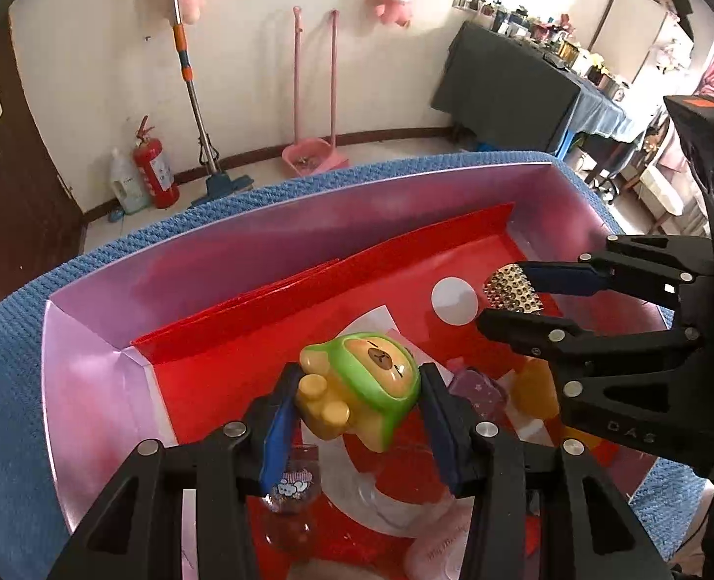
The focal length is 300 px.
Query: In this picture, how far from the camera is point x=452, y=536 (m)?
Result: 0.097 m
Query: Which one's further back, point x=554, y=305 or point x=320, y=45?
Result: point x=320, y=45
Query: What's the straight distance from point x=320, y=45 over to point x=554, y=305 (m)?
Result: 1.181 m
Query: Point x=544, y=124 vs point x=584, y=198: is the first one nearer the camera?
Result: no
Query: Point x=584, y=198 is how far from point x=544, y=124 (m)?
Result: 1.048 m
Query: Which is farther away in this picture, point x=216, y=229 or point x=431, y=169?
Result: point x=431, y=169
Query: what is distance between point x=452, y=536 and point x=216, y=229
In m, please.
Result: 0.168 m
